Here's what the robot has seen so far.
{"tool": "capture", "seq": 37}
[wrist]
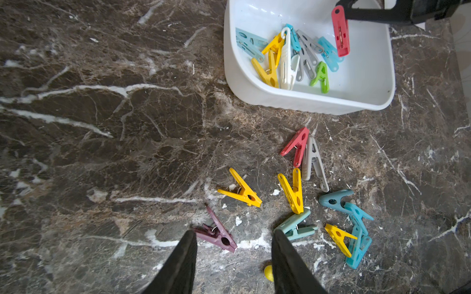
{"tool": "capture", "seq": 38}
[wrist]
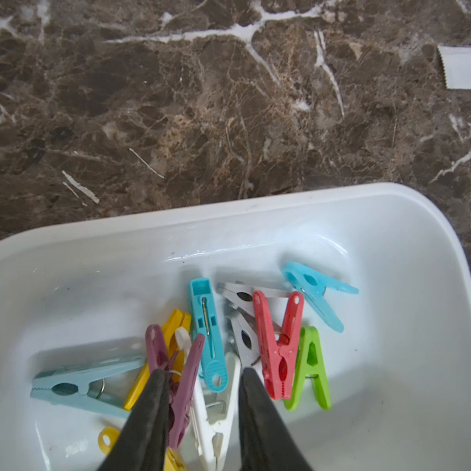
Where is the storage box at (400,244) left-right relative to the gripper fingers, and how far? Right by 0.119 meters.
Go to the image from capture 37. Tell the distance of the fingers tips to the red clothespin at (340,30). 0.261 meters.
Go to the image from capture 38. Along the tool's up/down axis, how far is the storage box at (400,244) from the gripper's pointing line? Up by 0.012 meters.
